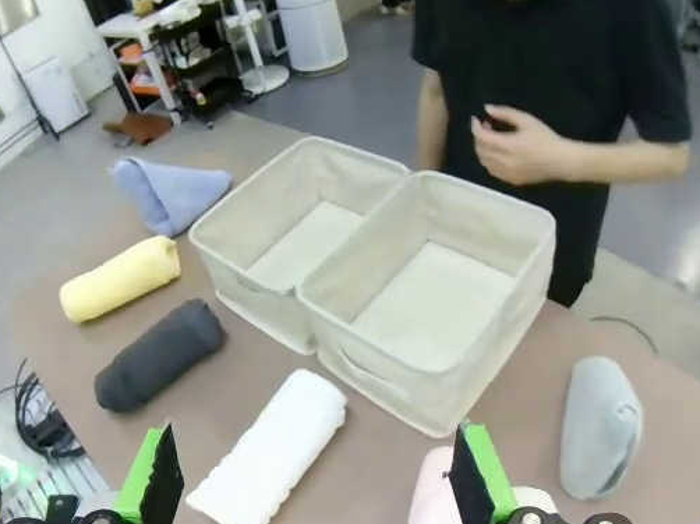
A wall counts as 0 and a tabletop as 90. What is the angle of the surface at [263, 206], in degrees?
0

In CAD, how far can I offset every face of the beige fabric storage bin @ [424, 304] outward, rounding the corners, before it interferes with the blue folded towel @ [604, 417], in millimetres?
83

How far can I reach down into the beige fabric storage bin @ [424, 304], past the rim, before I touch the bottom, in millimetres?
142

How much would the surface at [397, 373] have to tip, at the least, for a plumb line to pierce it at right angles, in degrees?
89

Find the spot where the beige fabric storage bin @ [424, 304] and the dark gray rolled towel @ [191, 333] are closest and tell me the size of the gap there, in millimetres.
140

